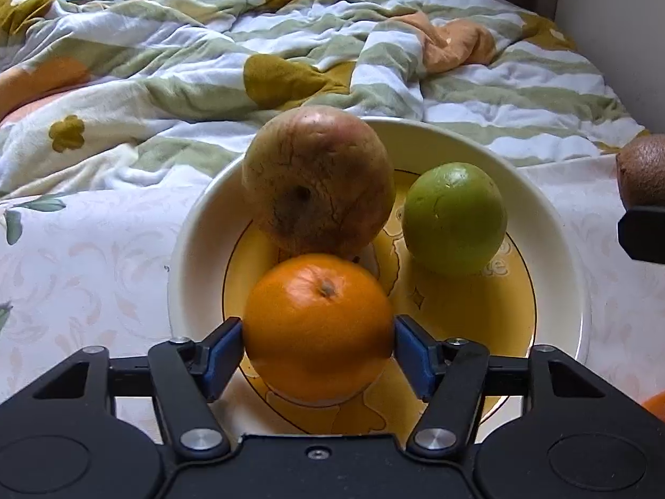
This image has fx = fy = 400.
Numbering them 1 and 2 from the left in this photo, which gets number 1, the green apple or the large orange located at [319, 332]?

the large orange

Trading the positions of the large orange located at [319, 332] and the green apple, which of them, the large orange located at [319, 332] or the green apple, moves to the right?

the large orange

